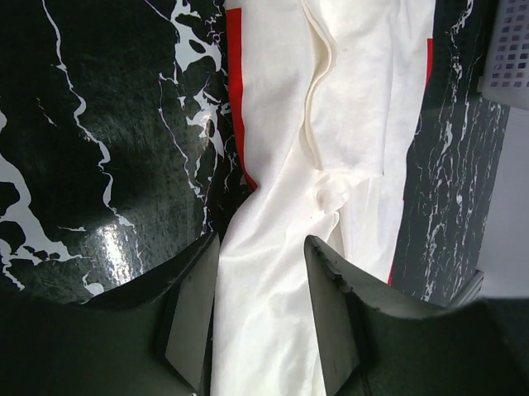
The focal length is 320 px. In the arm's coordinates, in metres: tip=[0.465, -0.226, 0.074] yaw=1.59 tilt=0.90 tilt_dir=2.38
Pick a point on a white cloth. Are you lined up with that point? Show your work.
White cloth: pixel (335, 69)
Spot straight below the gripper: (195, 212)
Gap right in the picture ~ 0.097 m
Gap up in the picture ~ 0.086 m
Picture right, in the arm's axes = (cos(yaw), sin(yaw)) = (cos(1.59), sin(1.59)) = (-0.019, 1.000)
Picture up, in the arm's axes = (-sin(yaw), cos(yaw)) = (-1.000, -0.019)
Move = gap right * picture right + gap up * picture up = 0.097 * (-0.019, 1.000) + 0.086 * (-1.000, -0.019) = (-0.088, 0.095) m
Target = tip + move = (0.465, -0.226) + (-0.088, 0.095) = (0.377, -0.131) m
Length of the move = sqrt((-0.088)**2 + 0.095**2) = 0.129 m
Lined up (within 0.02 m)? 0.129 >= 0.02, so no
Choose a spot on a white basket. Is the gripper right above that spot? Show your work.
White basket: pixel (506, 77)
Spot straight below the gripper: (195, 212)
Gap right in the picture ~ 0.416 m
Gap up in the picture ~ 0.104 m
Picture right, in the arm's axes = (cos(yaw), sin(yaw)) = (cos(1.59), sin(1.59)) = (-0.019, 1.000)
Picture up, in the arm's axes = (-sin(yaw), cos(yaw)) = (-1.000, -0.019)
Move = gap right * picture right + gap up * picture up = 0.416 * (-0.019, 1.000) + 0.104 * (-1.000, -0.019) = (-0.112, 0.414) m
Target = tip + move = (0.465, -0.226) + (-0.112, 0.414) = (0.353, 0.188) m
Length of the move = sqrt((-0.112)**2 + 0.414**2) = 0.429 m
Lined up (within 0.02 m)? 0.429 >= 0.02, so no
